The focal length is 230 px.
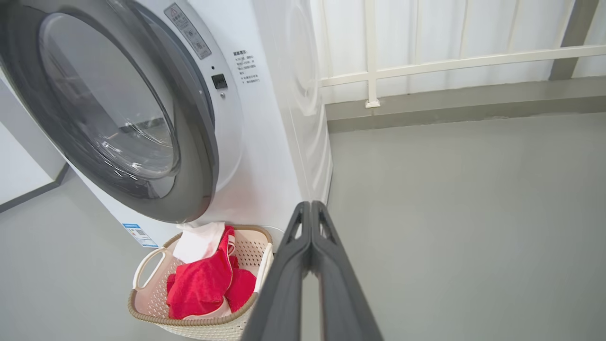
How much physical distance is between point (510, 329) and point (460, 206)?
330 mm

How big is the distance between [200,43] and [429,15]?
108.9 centimetres

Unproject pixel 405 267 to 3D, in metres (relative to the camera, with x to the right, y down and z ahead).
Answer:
(0.245, 0.236, 0.548)

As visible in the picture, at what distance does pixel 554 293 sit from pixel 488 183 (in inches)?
13.96

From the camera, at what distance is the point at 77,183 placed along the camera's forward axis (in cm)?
140.1

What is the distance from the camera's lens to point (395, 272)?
0.541 meters

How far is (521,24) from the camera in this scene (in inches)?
37.65

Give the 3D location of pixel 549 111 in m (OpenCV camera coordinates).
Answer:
(1.051, -0.243, 0.943)

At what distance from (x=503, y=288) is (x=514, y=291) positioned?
2.0 centimetres

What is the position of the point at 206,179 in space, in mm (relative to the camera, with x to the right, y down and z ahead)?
(-174, 21, 426)

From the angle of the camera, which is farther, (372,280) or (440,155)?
(440,155)

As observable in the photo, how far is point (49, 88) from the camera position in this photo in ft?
1.491

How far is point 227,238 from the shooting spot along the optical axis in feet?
1.828

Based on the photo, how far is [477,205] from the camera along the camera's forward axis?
648mm

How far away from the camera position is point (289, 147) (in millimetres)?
434

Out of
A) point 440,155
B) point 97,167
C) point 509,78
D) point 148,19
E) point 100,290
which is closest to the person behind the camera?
point 148,19

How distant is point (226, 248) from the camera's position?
54.6cm

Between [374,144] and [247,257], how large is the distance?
2.346 ft

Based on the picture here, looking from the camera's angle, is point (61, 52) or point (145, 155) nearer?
point (61, 52)

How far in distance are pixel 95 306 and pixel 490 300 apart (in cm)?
100.4

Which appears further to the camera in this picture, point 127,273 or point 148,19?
point 127,273

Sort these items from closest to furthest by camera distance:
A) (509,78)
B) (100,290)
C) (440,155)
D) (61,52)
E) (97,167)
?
(61,52) < (97,167) < (100,290) < (440,155) < (509,78)

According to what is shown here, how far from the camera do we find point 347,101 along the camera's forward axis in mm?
1299
